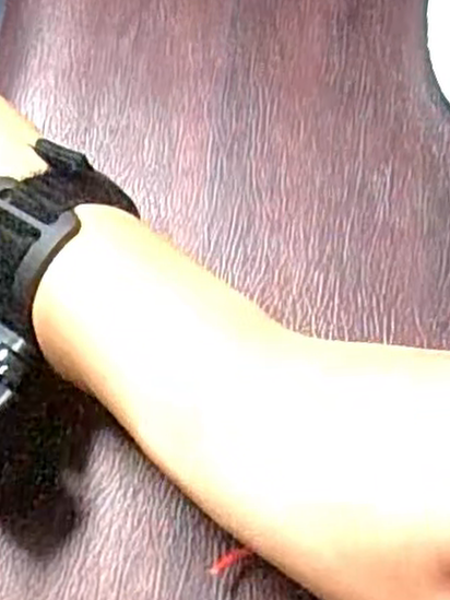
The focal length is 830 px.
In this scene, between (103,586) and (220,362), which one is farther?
(103,586)

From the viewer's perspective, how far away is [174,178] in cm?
34.1

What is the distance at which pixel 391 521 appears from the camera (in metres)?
0.180

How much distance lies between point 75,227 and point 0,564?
11.6 centimetres

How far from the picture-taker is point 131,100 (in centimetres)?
35.0

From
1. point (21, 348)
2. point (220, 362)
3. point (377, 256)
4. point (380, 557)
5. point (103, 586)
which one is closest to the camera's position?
point (380, 557)

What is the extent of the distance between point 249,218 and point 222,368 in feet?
0.417

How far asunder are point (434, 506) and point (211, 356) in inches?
2.76

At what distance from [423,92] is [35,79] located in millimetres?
168

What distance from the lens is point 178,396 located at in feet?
0.714

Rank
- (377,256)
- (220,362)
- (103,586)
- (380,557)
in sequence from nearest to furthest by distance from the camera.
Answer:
(380,557), (220,362), (103,586), (377,256)

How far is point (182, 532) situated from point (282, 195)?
136mm

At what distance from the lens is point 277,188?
13.26 inches

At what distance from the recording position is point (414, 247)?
1.105 ft

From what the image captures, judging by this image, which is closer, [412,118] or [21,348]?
[21,348]

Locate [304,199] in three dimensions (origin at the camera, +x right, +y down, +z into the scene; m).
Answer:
(0.032, -0.041, 0.335)

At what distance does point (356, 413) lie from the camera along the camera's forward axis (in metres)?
0.200

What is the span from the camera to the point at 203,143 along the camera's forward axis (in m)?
0.342

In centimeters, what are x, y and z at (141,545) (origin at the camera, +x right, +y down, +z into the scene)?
(-2.8, 8.0, 28.1)

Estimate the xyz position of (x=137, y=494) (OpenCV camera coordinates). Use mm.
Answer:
(-30, 65, 286)

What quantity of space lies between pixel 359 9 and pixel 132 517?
0.778 feet

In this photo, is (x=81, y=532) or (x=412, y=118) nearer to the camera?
(x=81, y=532)

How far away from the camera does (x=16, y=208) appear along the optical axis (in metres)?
0.245
